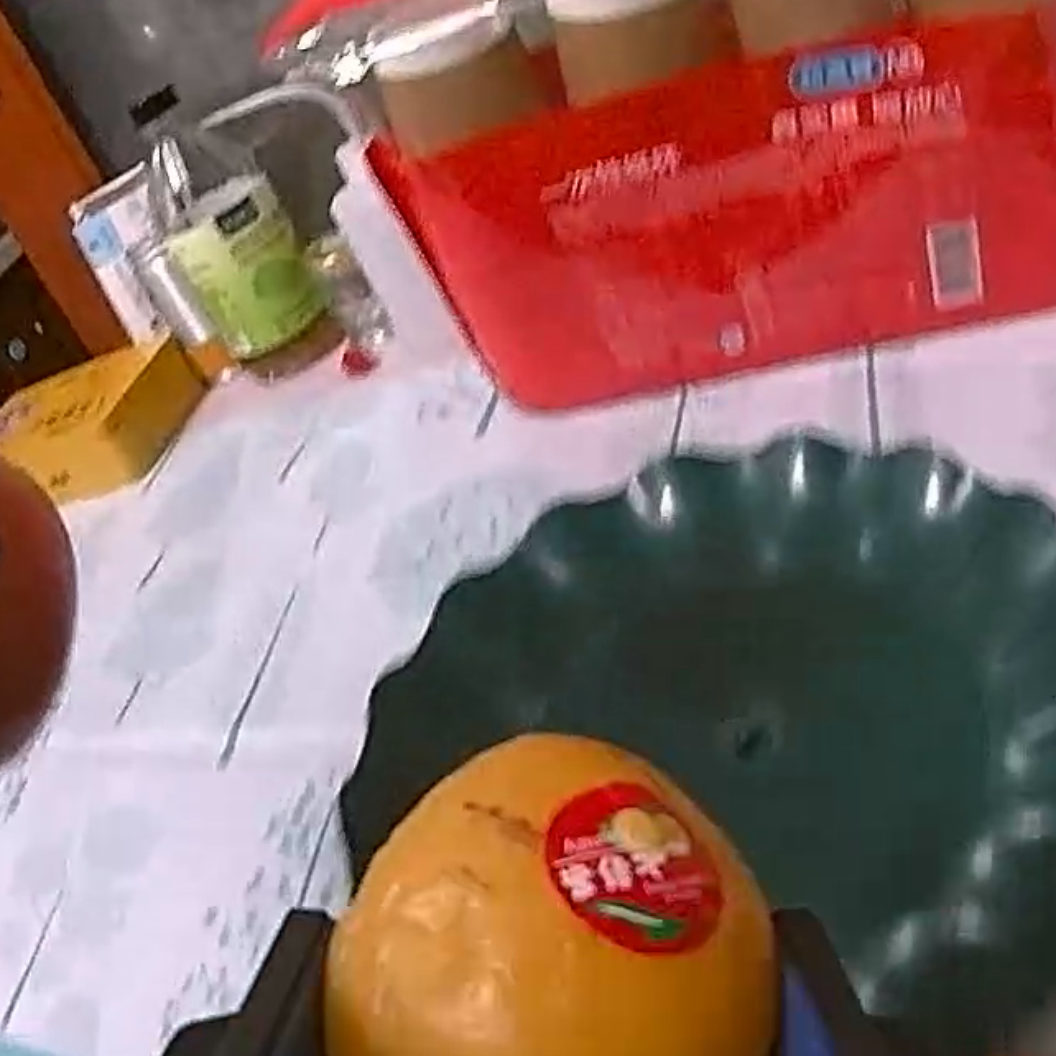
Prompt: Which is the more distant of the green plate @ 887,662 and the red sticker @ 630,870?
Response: the green plate

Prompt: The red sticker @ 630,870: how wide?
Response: 2.1 cm

